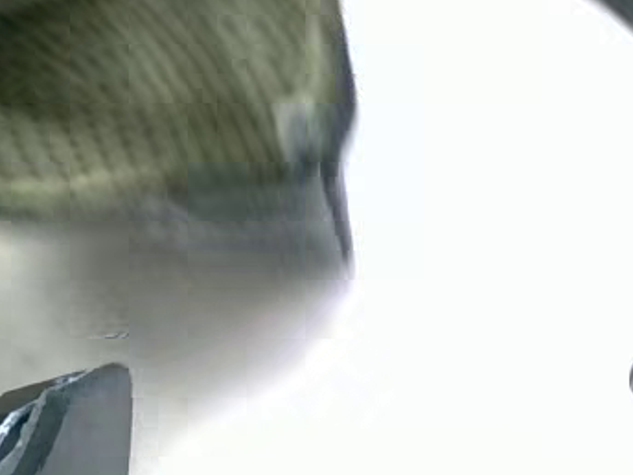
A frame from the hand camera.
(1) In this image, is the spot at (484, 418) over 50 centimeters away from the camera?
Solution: Nope.
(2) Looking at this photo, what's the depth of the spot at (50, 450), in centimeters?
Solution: Approximately 7 centimeters.
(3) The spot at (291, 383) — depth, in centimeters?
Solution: Roughly 20 centimeters from the viewpoint.
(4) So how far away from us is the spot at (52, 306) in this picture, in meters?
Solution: I'd say 0.19 meters.
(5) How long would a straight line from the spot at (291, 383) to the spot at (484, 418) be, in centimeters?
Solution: Close to 6 centimeters.
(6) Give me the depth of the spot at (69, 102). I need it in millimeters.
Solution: Approximately 163 millimeters.
